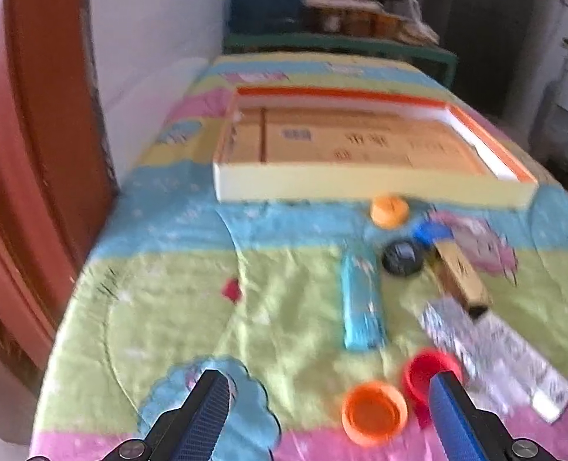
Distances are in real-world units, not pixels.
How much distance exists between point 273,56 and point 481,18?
177.3cm

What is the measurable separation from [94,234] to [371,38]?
3.958 ft

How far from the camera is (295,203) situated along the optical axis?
0.963ft

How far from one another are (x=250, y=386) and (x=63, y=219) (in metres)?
0.178

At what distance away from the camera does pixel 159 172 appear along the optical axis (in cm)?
33.2

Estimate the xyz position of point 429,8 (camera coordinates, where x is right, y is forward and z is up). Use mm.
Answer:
(875, 1913, 1499)

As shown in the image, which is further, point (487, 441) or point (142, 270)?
point (142, 270)

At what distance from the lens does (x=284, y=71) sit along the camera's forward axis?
0.671 m

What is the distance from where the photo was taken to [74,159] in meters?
0.234

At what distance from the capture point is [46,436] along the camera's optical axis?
0.136 metres

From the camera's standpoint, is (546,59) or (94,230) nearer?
(94,230)

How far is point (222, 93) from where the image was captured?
0.534 m

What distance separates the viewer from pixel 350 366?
0.178 metres

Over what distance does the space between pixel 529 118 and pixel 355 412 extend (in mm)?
2574

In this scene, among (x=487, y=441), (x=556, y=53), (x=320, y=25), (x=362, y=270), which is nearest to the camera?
(x=487, y=441)

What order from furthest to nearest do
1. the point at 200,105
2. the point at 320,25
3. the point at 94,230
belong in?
the point at 320,25 > the point at 200,105 > the point at 94,230

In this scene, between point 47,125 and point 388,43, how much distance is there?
1198 millimetres

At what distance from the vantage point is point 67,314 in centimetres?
20.2

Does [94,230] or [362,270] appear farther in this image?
[94,230]

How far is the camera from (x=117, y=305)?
0.206 m

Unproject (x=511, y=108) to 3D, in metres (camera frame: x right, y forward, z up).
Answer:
(1.593, 2.142, 0.954)

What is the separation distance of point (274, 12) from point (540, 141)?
1343mm

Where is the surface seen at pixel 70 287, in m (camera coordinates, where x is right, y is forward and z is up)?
(-0.174, 0.254, -0.039)
